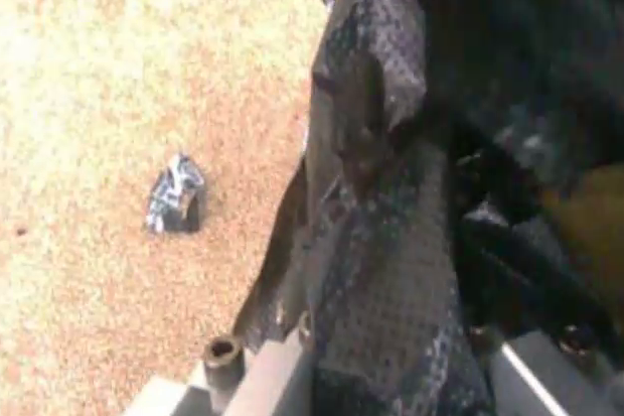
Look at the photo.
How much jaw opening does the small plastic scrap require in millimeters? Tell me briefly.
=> Looks like 35 millimetres.
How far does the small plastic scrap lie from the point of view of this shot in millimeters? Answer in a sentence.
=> It's about 334 millimetres away.
